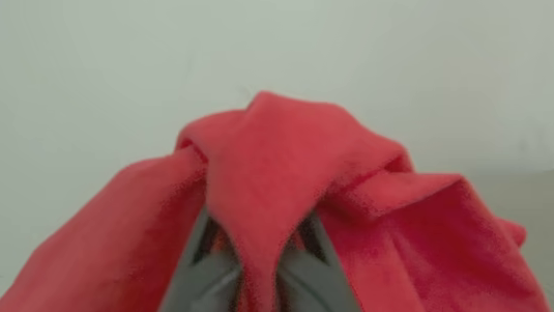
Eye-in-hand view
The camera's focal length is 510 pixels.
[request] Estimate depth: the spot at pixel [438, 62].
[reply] ~988 millimetres.
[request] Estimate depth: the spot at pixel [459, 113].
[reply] ~1091 millimetres.
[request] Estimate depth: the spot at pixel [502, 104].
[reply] ~1178 millimetres.
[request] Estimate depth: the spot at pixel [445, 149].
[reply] ~1116 millimetres.
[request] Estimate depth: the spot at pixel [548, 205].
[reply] ~729 millimetres.
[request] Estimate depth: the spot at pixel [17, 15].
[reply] ~538 millimetres.
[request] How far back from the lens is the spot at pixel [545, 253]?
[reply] ~612 millimetres.
